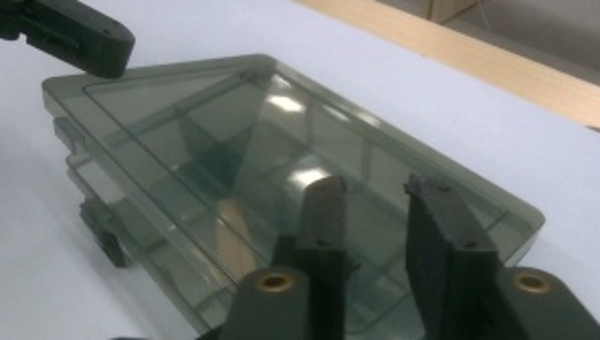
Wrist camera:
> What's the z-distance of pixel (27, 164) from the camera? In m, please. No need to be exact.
0.30 meters
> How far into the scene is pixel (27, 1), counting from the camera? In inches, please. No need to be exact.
8 inches
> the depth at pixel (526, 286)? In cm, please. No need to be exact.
7 centimeters
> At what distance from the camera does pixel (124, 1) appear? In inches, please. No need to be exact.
19 inches
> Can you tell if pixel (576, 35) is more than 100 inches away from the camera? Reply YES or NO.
NO
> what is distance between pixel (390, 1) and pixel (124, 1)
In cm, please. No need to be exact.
162 centimeters
